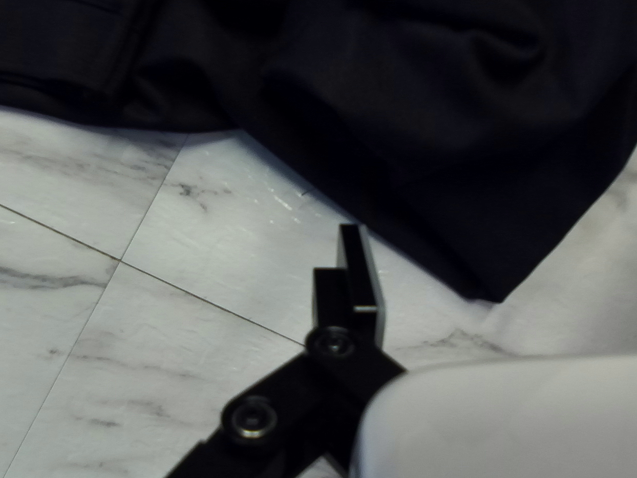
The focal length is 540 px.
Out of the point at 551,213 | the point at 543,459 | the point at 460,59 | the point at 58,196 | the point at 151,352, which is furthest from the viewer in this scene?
the point at 551,213

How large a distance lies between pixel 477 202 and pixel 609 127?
6.8cm

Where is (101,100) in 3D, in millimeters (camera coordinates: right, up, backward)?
(-79, 51, -193)

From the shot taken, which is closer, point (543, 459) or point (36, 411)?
point (543, 459)

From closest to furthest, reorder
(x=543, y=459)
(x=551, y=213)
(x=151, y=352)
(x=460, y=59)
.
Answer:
1. (x=543, y=459)
2. (x=460, y=59)
3. (x=151, y=352)
4. (x=551, y=213)

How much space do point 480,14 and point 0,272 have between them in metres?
0.209

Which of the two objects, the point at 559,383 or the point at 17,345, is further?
the point at 17,345

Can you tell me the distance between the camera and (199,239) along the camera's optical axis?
237mm

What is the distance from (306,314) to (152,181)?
95 millimetres

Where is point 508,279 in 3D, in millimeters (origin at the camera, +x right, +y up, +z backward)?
(95, -20, -275)

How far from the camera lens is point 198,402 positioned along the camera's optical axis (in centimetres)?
25.2

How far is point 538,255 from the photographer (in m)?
0.275

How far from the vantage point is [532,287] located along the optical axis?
29.9cm

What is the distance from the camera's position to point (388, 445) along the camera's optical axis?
0.068 metres

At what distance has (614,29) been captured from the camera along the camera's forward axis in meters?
0.209

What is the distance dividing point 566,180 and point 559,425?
21.8cm

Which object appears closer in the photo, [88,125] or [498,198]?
[88,125]

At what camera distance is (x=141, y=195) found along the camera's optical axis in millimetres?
225

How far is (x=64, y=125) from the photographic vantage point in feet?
0.692

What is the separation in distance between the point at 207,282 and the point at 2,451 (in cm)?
11.4

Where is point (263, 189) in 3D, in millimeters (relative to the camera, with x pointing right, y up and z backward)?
(-25, 22, -241)

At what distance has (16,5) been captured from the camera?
187 mm
